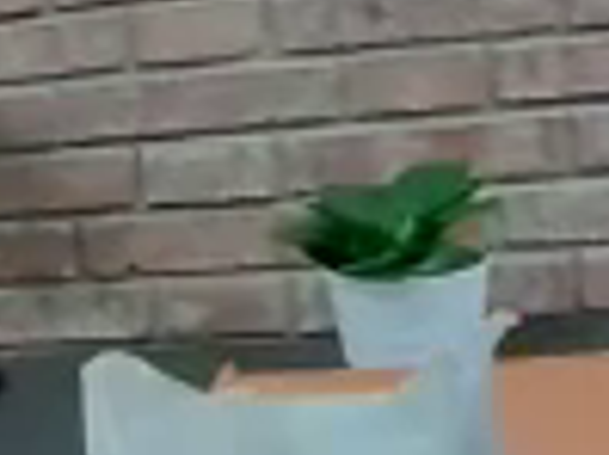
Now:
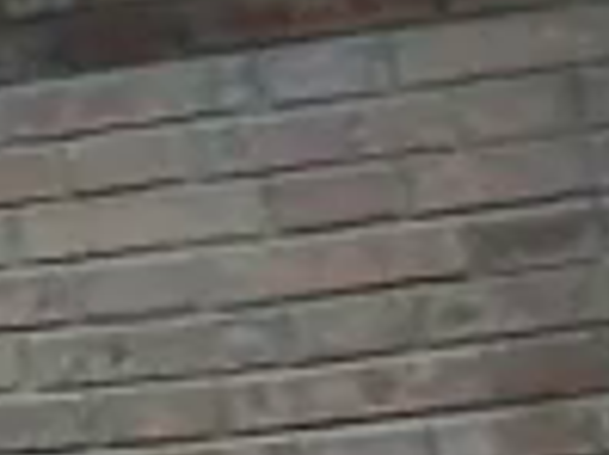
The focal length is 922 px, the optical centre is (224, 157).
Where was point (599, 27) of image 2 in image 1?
out of view
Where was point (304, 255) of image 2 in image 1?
out of view
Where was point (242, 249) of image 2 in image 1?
out of view
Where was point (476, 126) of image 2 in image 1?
out of view
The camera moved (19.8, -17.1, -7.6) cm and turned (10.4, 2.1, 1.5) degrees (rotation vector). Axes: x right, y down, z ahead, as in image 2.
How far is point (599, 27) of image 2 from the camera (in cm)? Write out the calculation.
In image 1: out of view, so can't triangulate
Depth: about 83.4 cm
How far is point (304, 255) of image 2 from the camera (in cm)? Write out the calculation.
In image 1: out of view, so can't triangulate
Depth: about 85.0 cm
